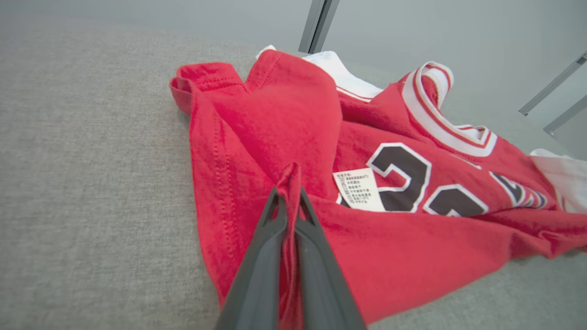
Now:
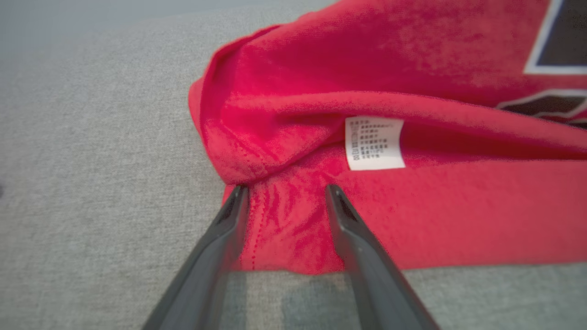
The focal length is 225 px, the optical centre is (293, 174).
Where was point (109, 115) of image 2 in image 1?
out of view
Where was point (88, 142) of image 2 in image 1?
out of view
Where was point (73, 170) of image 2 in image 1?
out of view
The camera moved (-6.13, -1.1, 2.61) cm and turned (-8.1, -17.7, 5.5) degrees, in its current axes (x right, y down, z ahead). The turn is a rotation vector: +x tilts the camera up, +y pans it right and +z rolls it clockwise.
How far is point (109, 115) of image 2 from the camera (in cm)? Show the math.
In image 1: out of view, so can't triangulate
Depth by eye ≈ 14.4 cm
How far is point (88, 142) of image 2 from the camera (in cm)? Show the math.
In image 1: out of view, so can't triangulate
Depth by eye ≈ 13.2 cm
